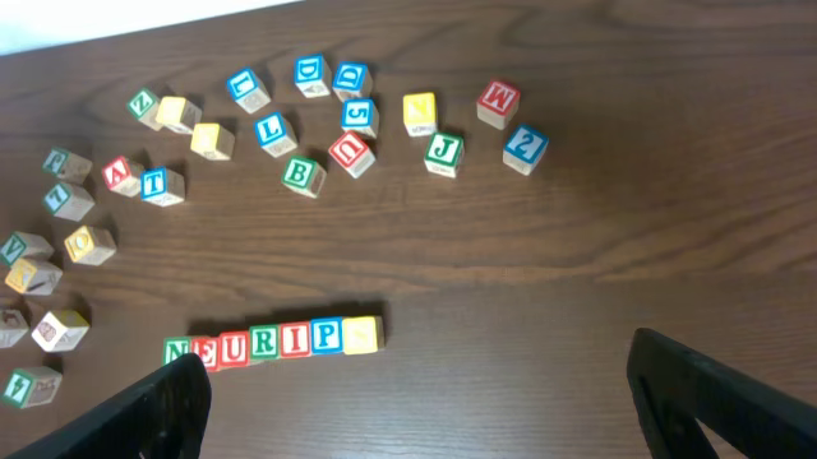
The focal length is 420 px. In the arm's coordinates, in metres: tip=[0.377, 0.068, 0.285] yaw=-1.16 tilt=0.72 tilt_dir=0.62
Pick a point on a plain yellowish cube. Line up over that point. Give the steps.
Plain yellowish cube: pixel (418, 102)
Where the gripper would land: (463, 353)
Gap right in the picture: about -0.034 m
Gap up in the picture: about 0.232 m
Picture right, in the arm's axes = (cos(yaw), sin(yaw)) = (cos(-1.16), sin(-1.16)) = (0.399, -0.917)
Picture up, in the arm's axes = (-sin(yaw), cos(yaw)) = (0.917, 0.399)
Move = gap right * picture right + gap up * picture up = -0.034 * (0.399, -0.917) + 0.232 * (0.917, 0.399) = (0.199, 0.124) m
Goal = tip + move = (0.377, 0.068) + (0.199, 0.124) = (0.576, 0.192) m
Distance to move = sqrt(0.199^2 + 0.124^2) = 0.234 m
Lined up already (within 0.02 m)? 0.234 >= 0.02, so no
